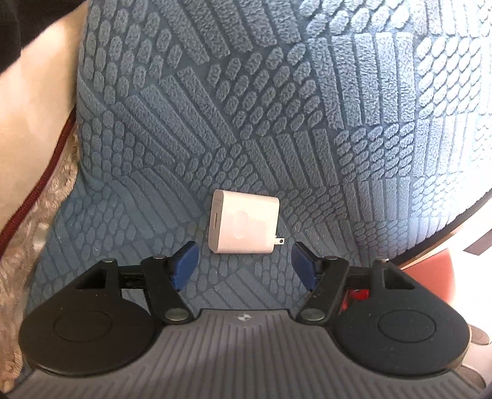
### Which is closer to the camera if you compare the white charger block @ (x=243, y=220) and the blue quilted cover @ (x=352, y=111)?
The blue quilted cover

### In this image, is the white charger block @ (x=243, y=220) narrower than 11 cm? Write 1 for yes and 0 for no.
1

